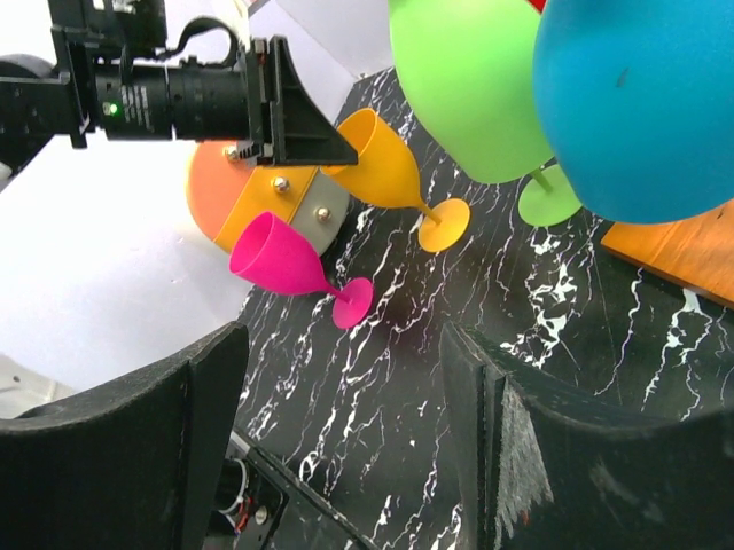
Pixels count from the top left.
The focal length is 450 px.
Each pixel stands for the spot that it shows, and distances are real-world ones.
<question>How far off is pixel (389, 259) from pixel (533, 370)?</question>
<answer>~499 mm</answer>
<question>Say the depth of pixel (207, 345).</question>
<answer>~114 mm</answer>
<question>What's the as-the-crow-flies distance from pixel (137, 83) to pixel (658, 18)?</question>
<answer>~318 mm</answer>
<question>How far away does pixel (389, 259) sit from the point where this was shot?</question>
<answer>~595 mm</answer>
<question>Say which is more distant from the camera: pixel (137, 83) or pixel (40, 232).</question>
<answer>pixel (40, 232)</answer>
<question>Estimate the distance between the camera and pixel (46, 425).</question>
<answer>~60 mm</answer>
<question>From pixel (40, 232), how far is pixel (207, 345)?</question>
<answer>~739 mm</answer>
